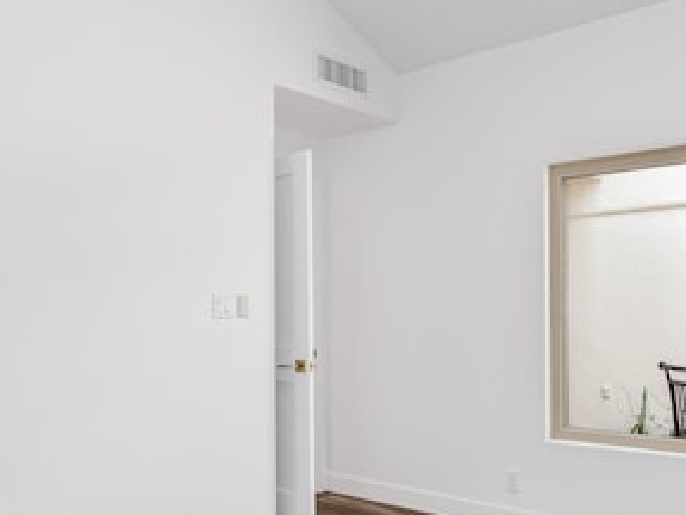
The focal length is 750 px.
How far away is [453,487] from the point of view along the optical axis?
4.28 m

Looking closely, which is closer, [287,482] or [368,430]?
[287,482]

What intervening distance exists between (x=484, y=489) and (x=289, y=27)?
2.75 meters

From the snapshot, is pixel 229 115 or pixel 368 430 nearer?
pixel 229 115

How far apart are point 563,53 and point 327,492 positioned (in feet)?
10.2

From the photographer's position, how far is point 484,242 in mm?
4248

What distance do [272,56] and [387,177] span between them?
1.13 m

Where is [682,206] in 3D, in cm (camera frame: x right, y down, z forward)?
(172, -26, 369)

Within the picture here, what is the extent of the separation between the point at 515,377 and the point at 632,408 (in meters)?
0.64

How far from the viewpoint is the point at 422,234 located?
14.9 ft

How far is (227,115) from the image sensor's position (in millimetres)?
3774

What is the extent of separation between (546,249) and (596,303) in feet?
1.37

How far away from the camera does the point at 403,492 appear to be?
452 cm

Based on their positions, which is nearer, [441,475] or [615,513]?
[615,513]

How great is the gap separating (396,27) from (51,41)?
1947 millimetres

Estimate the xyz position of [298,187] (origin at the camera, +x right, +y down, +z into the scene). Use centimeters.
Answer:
(-21, -35, 394)

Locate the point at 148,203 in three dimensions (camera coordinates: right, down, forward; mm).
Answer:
(-839, -223, 3422)

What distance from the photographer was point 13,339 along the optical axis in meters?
2.94

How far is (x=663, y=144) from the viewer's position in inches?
140

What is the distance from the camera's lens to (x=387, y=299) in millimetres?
4726

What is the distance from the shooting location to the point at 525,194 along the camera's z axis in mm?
4092
